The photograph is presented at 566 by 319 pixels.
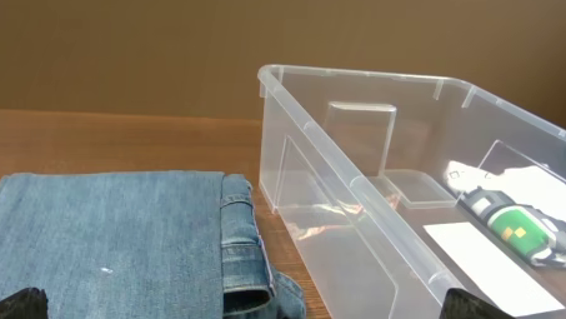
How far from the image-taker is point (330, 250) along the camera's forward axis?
0.313 meters

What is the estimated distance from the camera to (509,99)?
755 mm

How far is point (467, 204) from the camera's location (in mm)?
508

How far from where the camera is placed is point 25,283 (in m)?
0.247

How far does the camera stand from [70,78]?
1.785ft

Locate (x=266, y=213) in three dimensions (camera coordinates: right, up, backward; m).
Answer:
(-0.019, -0.057, -0.433)

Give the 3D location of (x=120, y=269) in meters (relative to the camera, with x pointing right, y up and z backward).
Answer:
(-0.113, -0.076, -0.272)

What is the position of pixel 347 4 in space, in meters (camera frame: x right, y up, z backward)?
(0.090, 0.219, -0.586)

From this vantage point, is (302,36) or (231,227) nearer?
(231,227)

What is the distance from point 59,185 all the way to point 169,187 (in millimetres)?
95

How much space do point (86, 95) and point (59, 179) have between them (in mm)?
255

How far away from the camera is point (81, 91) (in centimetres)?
55.8

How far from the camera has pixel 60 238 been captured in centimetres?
28.6

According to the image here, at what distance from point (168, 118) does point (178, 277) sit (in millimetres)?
373

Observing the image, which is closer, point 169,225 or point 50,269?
point 50,269

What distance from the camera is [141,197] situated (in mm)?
340

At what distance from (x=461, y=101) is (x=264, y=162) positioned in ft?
0.833

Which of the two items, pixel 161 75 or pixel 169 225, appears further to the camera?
pixel 161 75

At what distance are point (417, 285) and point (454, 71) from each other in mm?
575

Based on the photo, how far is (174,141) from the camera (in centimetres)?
53.6

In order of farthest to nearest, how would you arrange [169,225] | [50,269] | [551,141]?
[551,141], [169,225], [50,269]

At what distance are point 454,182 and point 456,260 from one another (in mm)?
155

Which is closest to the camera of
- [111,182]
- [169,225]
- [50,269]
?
[50,269]
